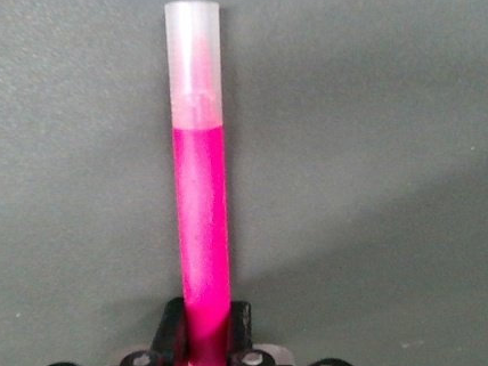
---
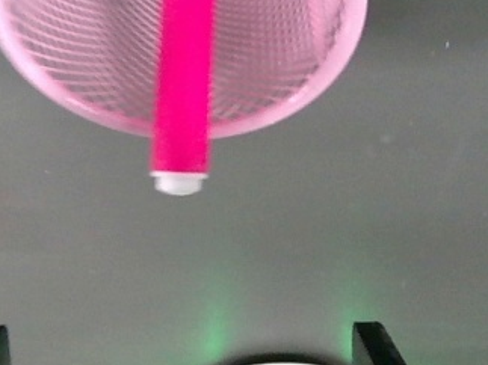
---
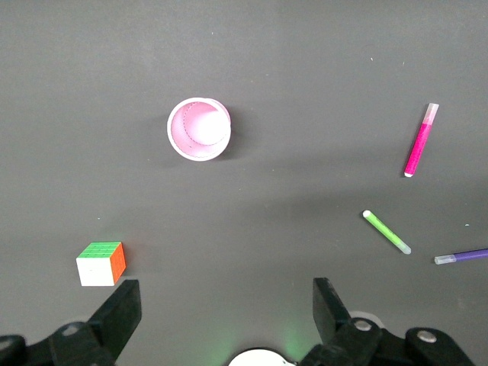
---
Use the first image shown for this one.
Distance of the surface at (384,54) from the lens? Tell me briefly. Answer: Looks like 0.142 meters.
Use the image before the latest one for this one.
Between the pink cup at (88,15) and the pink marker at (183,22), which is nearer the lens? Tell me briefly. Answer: The pink marker is the nearer one.
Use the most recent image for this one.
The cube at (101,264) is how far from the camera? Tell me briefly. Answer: Roughly 0.533 meters from the viewpoint.
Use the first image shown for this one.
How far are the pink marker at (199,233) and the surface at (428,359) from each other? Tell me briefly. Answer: It comes to 0.109 meters.
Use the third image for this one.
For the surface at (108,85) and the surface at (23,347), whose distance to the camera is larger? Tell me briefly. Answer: The more distant is the surface at (108,85).
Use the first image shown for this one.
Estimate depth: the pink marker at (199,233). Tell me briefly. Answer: About 0.136 meters from the camera.
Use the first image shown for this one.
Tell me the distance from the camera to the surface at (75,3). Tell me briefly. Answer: Looks like 0.133 meters.
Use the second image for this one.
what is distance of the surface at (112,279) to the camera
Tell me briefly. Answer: The depth is 0.469 meters.
